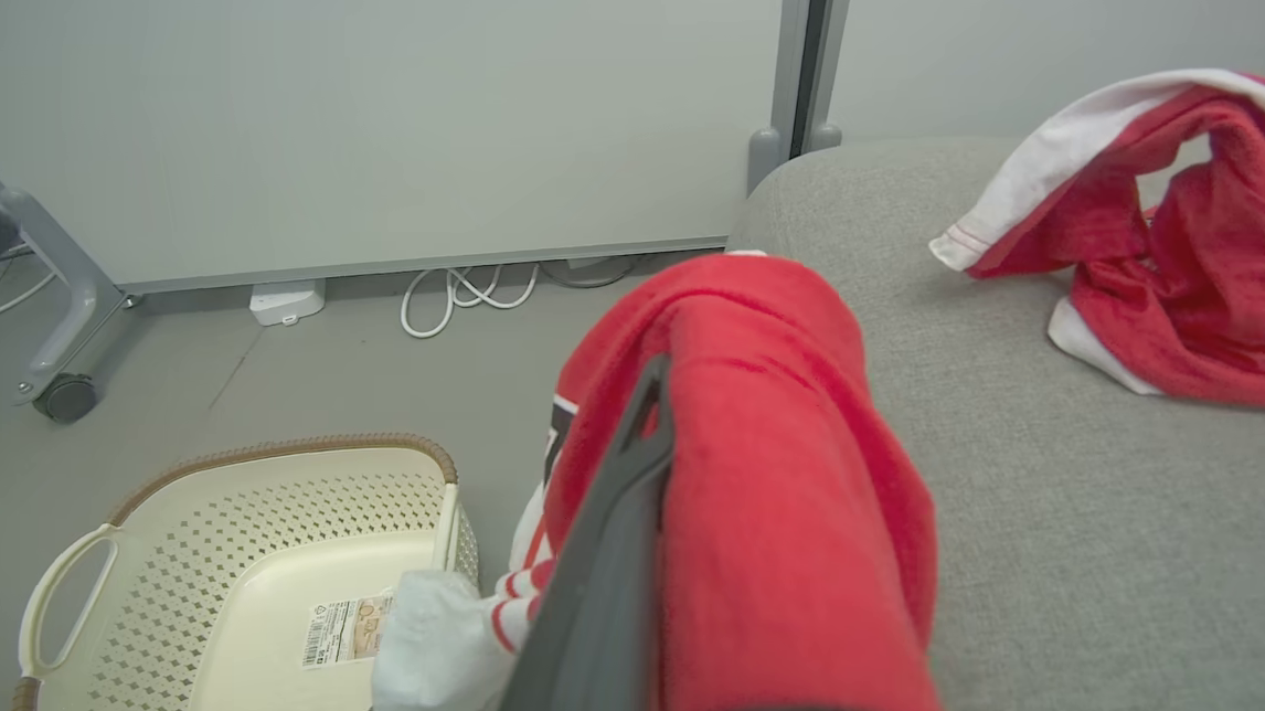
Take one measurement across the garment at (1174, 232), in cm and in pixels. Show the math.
True span ≈ 12.6 cm
Edge pixels: (1157, 393), (1193, 71)
Apparent span = sqrt((1193 - 1157)^2 + (393 - 71)^2) = 324 px
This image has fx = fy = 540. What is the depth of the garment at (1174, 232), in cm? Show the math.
Distance from the camera = focal length * true span / apparent span = 540 * 12.6 / 324 = 21.0 cm
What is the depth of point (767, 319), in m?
0.090
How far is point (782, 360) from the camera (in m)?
0.083
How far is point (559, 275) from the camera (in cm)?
84.6
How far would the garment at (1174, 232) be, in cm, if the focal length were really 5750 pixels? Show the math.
Distance from the camera = focal length * true span / apparent span = 5750 * 12.6 / 324 = 223.6 cm
